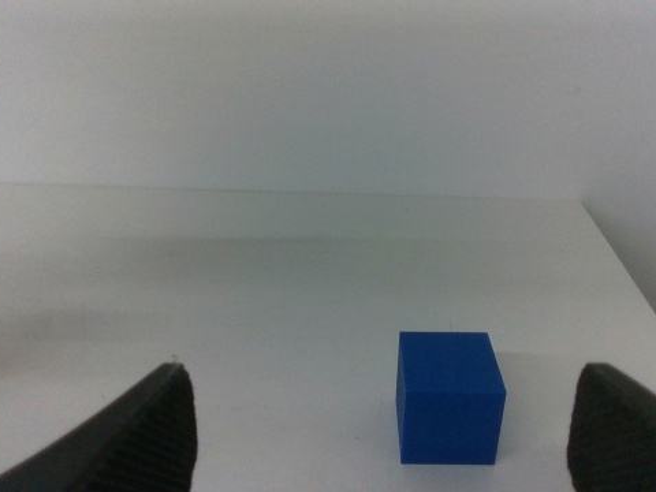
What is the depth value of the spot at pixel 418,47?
57.3cm or so.

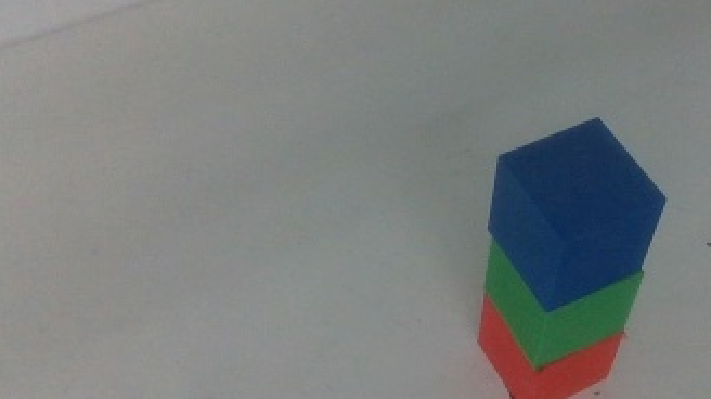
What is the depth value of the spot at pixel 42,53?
65.1cm or so.

